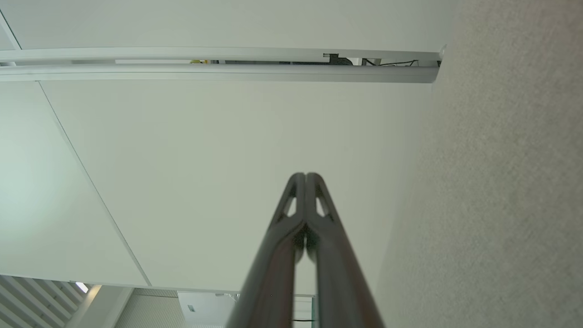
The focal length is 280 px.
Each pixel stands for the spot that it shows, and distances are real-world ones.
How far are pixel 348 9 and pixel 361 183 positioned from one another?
462mm

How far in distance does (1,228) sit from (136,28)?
1017 millimetres

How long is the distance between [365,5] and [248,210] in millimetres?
653

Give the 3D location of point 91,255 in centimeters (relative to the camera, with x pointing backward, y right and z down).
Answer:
(-108.7, -77.2, 35.3)

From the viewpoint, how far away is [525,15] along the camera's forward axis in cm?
17.1

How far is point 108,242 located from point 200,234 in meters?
0.364

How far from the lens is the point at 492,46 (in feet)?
0.688

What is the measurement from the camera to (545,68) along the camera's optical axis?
15.3cm

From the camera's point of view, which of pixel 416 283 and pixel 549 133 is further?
pixel 416 283

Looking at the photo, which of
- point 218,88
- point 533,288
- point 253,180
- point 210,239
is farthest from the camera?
point 210,239

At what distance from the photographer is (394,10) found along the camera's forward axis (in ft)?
1.820

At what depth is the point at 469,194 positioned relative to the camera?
9.24 inches

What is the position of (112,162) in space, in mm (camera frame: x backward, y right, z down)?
(-834, -526, -6)

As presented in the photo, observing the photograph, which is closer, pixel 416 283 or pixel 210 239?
pixel 416 283

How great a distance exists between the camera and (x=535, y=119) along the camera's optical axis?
0.528ft

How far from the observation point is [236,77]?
2.194 ft

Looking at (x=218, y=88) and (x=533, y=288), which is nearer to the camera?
(x=533, y=288)

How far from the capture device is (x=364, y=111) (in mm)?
685

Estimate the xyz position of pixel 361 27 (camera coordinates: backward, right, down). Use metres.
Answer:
(-0.582, 0.151, -0.294)

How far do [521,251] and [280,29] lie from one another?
1.932 ft

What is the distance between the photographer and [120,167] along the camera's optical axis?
0.843m

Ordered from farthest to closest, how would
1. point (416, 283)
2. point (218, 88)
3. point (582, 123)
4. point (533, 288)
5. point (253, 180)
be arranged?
point (253, 180) → point (218, 88) → point (416, 283) → point (533, 288) → point (582, 123)

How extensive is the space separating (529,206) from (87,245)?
1308 mm
